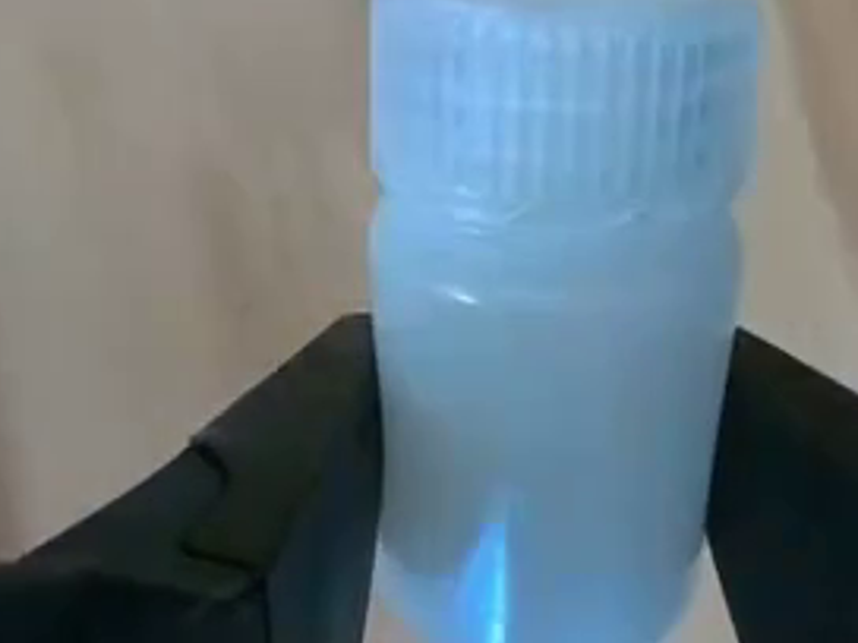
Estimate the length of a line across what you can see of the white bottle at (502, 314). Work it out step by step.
Physical size: about 3.2 cm
Endpoints: (372, 313), (732, 317)
Size in the image = sqrt((732 - 372)^2 + (317 - 313)^2) = 360 px
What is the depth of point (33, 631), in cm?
3.4
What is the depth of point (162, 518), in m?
0.064
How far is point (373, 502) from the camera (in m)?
0.092
